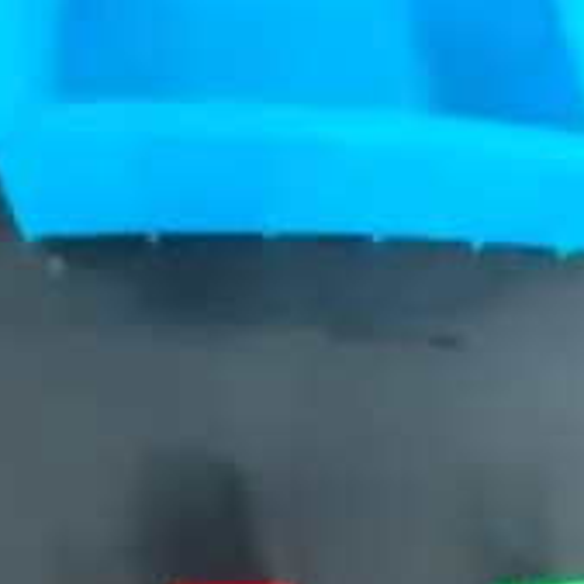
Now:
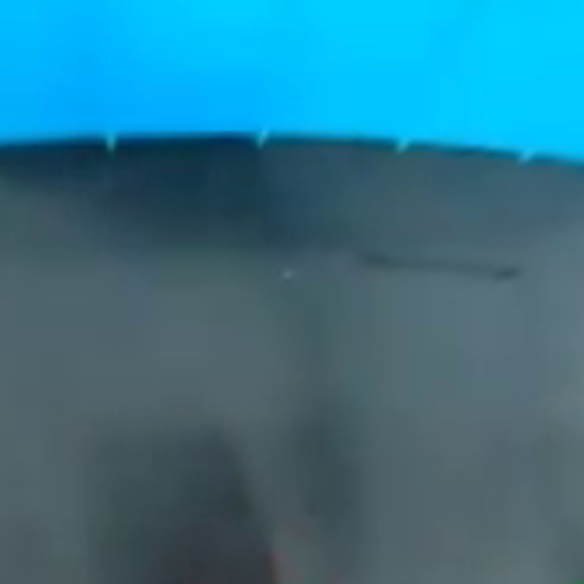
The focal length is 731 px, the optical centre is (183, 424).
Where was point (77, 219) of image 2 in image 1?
[126, 299]
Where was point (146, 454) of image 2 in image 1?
[177, 478]
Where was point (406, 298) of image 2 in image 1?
[371, 363]
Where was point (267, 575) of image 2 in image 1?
[261, 566]
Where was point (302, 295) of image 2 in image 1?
[293, 361]
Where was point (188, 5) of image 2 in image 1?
[216, 161]
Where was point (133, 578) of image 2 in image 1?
[166, 566]
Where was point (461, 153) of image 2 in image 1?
[423, 243]
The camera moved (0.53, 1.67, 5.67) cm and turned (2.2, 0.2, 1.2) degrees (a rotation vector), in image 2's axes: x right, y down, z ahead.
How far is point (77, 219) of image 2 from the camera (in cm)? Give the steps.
Same point in image 1: (126, 299)
Lens distortion: too large to triangulate
Depth by eye ≈ 15.4 cm
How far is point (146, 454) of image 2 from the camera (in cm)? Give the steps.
Same point in image 1: (177, 478)
Lens distortion: small
Corrected for the turn = (177, 478) rotated by (-2.2, -0.2, -1.2) degrees = (176, 506)
Disparity in y = 506 − 454 = 52 px
Pixels from centre = 506 − 424 = 82 px
Depth = (focal length × move down − pixels from centre × move ahead) ÷ disparity = (731 × 1.67 − 82 × 5.67) ÷ 52 = (1220.77 − 464.94) ÷ 52 = 755.83 ÷ 52 = 14.5 cm
